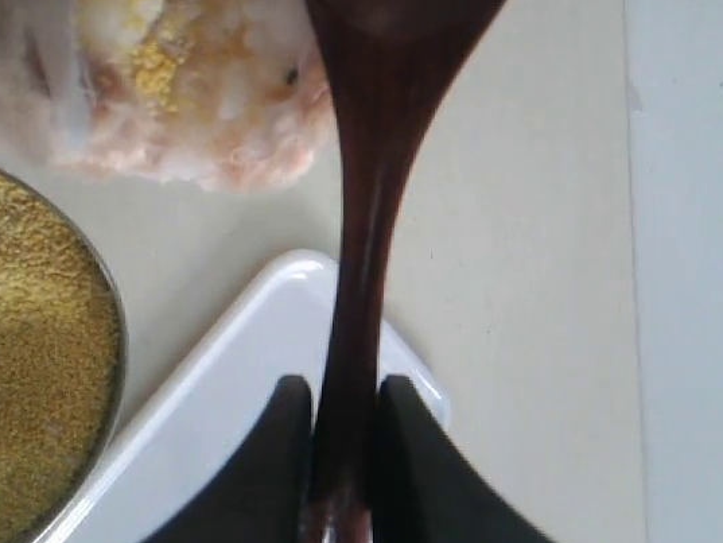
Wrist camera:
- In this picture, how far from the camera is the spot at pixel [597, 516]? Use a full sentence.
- In camera coordinates, the spot at pixel [597, 516] has a depth of 61.9 centimetres.
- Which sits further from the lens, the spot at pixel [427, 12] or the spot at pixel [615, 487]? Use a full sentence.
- Checking the spot at pixel [615, 487] against the spot at pixel [427, 12], the farther from the camera turns out to be the spot at pixel [615, 487].
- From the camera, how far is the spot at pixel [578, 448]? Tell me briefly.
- The depth of the spot at pixel [578, 448] is 56.8 centimetres.
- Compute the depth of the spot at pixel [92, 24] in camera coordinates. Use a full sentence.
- From where the picture was taken, the spot at pixel [92, 24] is about 10.5 centimetres away.
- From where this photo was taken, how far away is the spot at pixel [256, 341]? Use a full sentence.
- In camera coordinates, the spot at pixel [256, 341] has a depth of 33.6 centimetres.
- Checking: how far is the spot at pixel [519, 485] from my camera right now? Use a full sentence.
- The distance from the camera to the spot at pixel [519, 485] is 52.3 centimetres.
